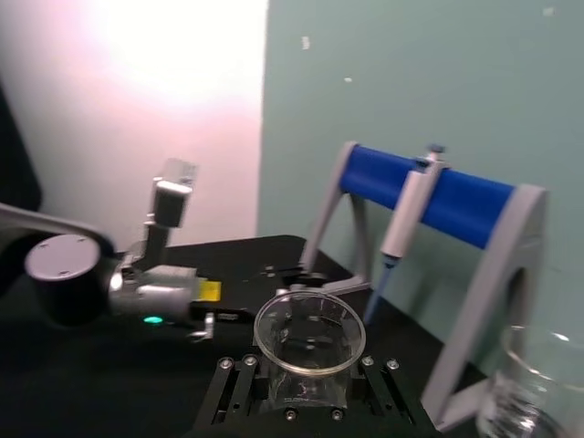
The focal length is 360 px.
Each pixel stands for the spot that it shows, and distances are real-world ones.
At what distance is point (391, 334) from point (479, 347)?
0.399 feet

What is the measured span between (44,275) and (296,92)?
0.717 m

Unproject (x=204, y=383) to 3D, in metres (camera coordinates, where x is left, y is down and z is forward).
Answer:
(0.101, 0.195, 0.424)

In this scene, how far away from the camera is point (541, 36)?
39.4 cm

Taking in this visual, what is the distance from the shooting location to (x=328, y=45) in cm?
75.1

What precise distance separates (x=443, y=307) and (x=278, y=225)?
1.882 feet

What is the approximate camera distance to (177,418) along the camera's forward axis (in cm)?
37.5

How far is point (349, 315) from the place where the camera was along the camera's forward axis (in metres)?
0.166

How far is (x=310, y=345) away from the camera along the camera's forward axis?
17.7 cm

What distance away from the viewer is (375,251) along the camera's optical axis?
0.670 m

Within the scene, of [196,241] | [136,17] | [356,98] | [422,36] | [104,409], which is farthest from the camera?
[196,241]

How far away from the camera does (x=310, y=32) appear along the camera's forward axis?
0.808 metres

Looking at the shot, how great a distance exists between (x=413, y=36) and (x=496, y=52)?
0.149 metres

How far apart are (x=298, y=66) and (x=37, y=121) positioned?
25.28 inches

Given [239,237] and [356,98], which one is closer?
[356,98]

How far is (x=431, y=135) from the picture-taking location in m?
0.537

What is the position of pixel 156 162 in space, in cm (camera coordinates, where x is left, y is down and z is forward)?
(37.1, -15.7, 99.9)

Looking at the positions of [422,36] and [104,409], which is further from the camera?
[422,36]

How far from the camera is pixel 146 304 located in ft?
1.134

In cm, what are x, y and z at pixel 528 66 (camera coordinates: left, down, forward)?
(-27.4, -17.5, 40.7)

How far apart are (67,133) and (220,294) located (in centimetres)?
76.7

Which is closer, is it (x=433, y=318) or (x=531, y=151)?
(x=531, y=151)

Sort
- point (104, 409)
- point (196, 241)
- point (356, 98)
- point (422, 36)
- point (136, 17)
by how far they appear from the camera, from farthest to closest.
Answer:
point (196, 241) → point (136, 17) → point (356, 98) → point (422, 36) → point (104, 409)
